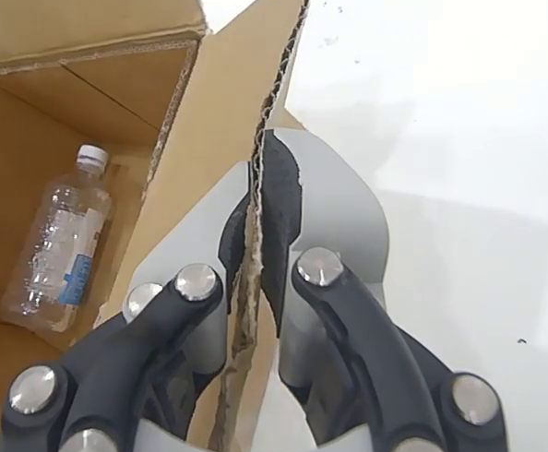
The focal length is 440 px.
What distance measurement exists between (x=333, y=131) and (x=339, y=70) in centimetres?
5.9

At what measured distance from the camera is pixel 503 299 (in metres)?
0.268

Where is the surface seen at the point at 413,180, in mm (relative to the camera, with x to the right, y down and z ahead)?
(96, -31, 314)

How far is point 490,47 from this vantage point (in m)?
0.308

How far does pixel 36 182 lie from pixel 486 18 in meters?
0.444

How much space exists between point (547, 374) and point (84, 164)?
0.407 metres

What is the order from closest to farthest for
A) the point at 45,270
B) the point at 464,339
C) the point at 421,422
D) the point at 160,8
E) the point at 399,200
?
the point at 421,422 → the point at 160,8 → the point at 464,339 → the point at 399,200 → the point at 45,270

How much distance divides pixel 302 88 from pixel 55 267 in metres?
0.279

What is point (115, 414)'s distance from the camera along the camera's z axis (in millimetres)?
67

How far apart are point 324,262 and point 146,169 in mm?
399

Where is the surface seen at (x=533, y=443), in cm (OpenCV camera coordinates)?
(13.5, 11.5, 24.3)

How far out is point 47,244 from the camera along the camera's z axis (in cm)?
41.8

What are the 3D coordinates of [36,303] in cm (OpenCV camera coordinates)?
(-22.2, 7.3, 41.2)

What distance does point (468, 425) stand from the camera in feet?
0.234

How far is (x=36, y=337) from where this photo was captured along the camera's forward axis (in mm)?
429

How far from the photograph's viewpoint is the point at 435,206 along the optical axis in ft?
0.989

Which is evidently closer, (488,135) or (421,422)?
(421,422)

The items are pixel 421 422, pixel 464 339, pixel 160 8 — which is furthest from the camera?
pixel 464 339

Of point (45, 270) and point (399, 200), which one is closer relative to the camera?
point (399, 200)

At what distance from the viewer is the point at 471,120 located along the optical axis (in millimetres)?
302

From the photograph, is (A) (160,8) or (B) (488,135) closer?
(A) (160,8)

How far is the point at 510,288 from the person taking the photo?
0.266m

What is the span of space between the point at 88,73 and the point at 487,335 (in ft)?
1.041
